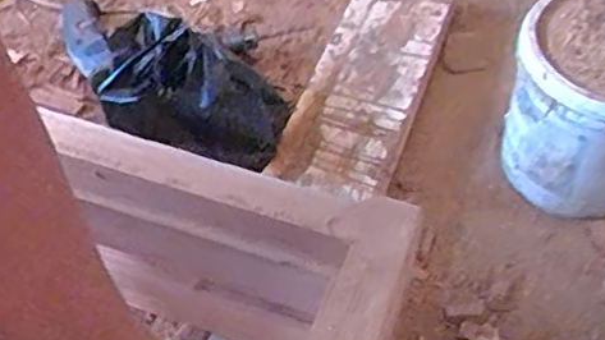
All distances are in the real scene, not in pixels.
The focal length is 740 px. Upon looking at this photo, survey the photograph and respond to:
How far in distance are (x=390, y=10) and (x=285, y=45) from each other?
0.151 metres

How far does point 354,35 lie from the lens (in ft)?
3.202

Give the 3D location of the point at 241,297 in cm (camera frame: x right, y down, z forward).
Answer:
(-5.0, 10.3, 60.7)

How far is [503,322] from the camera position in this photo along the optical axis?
759 mm

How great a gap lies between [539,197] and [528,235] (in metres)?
0.047

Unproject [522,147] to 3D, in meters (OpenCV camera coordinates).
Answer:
(0.244, -0.025, 0.814)

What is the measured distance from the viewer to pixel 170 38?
0.760 metres

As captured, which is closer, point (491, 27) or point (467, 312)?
point (467, 312)

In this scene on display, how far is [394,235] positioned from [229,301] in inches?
7.61

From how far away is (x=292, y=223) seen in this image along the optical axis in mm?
502

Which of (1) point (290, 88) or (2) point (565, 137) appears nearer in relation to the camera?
(2) point (565, 137)

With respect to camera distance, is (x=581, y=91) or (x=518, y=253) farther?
(x=518, y=253)

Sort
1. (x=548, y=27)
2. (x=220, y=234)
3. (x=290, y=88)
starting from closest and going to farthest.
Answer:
(x=220, y=234)
(x=548, y=27)
(x=290, y=88)

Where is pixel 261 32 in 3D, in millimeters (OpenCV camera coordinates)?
(-57, -191, 1040)

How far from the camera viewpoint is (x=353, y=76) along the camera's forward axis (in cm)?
92.5

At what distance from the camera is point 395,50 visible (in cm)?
96.0

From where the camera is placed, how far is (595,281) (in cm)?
78.9

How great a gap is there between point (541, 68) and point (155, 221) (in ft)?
1.319

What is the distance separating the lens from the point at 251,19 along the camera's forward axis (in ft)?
3.487

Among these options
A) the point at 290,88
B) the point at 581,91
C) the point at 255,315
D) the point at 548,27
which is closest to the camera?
the point at 255,315

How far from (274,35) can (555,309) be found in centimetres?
52.2

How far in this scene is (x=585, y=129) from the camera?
72.2 centimetres

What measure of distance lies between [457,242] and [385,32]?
30.7cm
